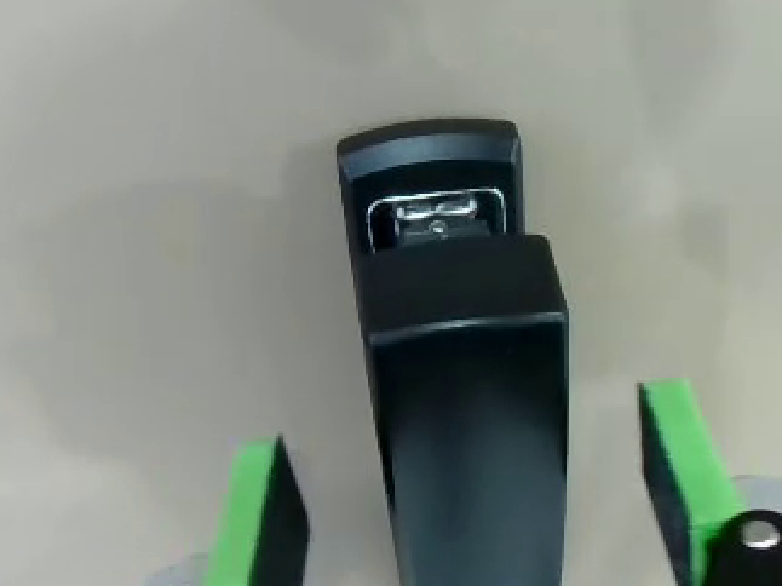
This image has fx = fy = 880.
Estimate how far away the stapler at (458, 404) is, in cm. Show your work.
Real size ≈ 2.8 cm
Edges: (373, 417), (567, 389)
Apparent size = √((567 − 373)² + (417 − 389)²) = 196 px
Distance from the camera = focal length × real size ÷ apparent size = 880 × 2.8 ÷ 196 = 12.6 cm
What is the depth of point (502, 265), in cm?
12.5
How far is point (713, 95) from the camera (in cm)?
15.8
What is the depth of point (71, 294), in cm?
14.1
